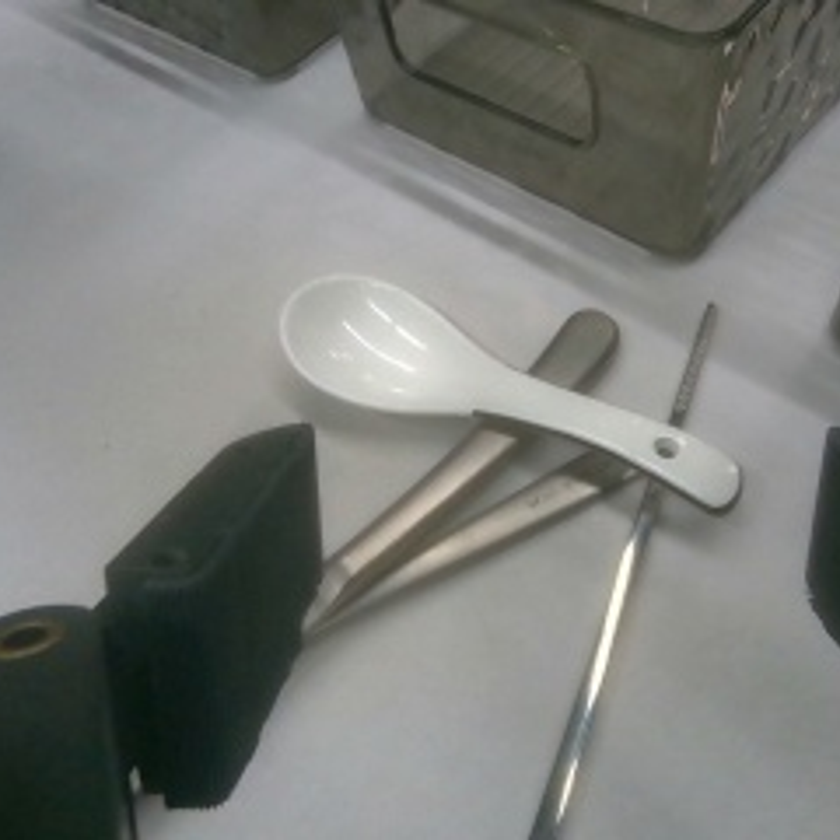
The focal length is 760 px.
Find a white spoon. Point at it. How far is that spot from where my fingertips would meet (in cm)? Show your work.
Where the fingertips would meet: at (556, 464), depth: about 11.2 cm
White spoon: at (369, 341), depth: about 22.2 cm
Ahead = object depth - fingertip depth = 22.2 - 11.2 = 11.0 cm
Right of the fingertips: about -4.6 cm
Down from the fingertips: about -2.9 cm
Distance = sqrt(ahead^2 + right^2 + down^2) = sqrt(11.0^2 + (-4.6)^2 + (-2.9)^2) = 12.3 cm
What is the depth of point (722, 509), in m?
0.182
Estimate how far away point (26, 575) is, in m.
0.208
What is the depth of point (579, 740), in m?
0.170
